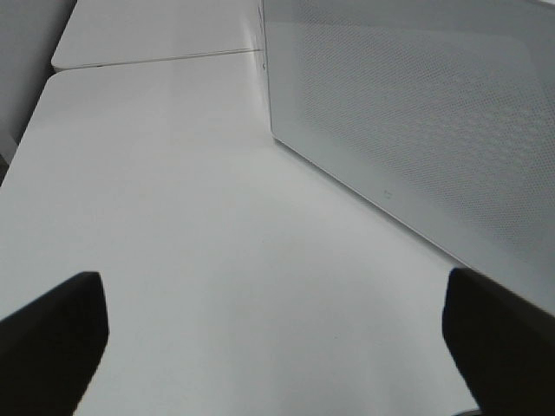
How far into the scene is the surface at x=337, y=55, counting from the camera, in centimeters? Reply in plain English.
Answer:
The distance from the camera to the surface at x=337, y=55 is 36.9cm.
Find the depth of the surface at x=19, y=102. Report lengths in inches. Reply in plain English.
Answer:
Measured from the camera, the surface at x=19, y=102 is 24.2in away.
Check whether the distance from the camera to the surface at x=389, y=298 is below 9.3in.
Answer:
No
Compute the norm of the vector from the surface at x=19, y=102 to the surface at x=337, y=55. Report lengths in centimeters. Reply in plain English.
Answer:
distance from the surface at x=19, y=102 to the surface at x=337, y=55 is roughly 48.5cm
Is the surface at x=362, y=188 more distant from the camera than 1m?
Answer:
No
